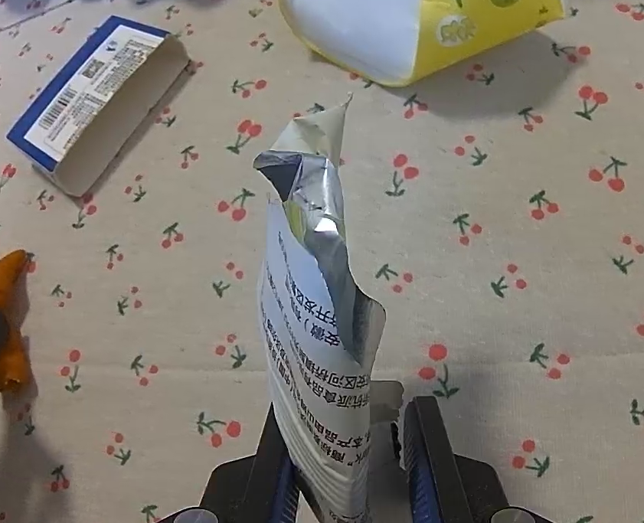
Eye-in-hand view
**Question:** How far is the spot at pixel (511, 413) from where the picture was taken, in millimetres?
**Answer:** 161 millimetres

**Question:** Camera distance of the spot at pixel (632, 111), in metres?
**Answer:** 0.186 metres

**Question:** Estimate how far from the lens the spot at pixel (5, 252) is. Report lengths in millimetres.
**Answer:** 251 millimetres

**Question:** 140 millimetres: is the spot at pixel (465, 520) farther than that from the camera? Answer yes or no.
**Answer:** no

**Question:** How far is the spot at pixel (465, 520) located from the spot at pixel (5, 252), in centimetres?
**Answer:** 26.2 centimetres

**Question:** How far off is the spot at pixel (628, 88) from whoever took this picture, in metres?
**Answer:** 0.190 metres

